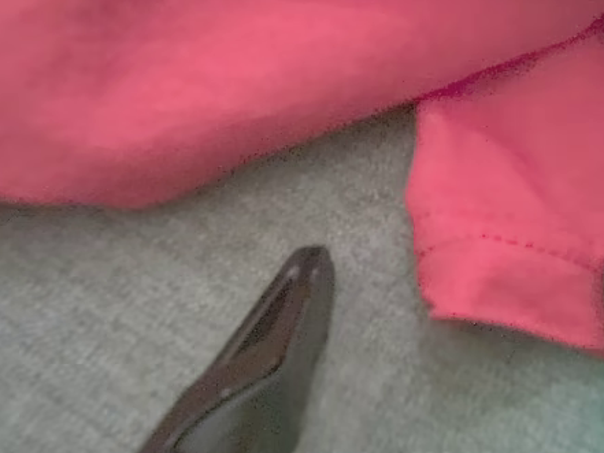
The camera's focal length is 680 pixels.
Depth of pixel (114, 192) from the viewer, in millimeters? 112
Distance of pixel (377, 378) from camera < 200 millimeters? Yep
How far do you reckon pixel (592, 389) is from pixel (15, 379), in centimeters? 8.7
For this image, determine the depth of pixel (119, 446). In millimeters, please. 105
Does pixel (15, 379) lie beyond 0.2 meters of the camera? Nope
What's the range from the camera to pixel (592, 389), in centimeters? 9.6
